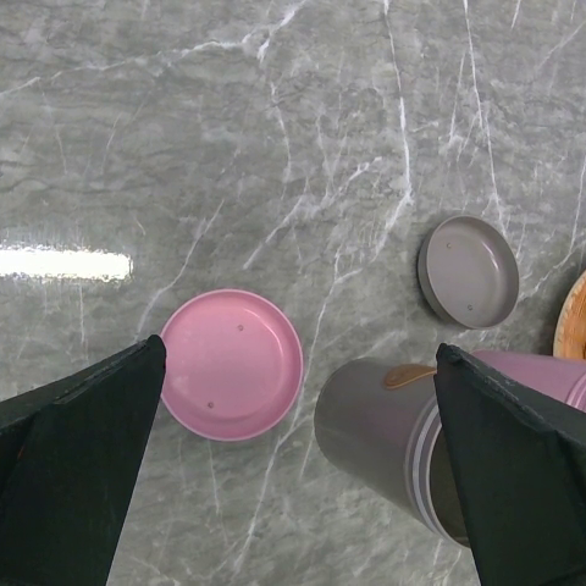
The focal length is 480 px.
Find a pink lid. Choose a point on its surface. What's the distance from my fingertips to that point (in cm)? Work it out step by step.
Where the fingertips would meet: at (297, 353), depth ≈ 14.9 cm
Pink lid: at (233, 379), depth ≈ 37.4 cm
Ahead = object depth − fingertip depth = 37.4 − 14.9 = 22.5 cm
Right of the fingertips ≈ -5.9 cm
Down from the fingertips ≈ 4.7 cm
Straight-line distance = √(ahead² + right² + down²) = √(22.5² + (-5.9)² + 4.7²) = 23.7 cm
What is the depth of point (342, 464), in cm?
39.0
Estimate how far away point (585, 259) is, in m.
0.561
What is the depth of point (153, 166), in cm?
36.2
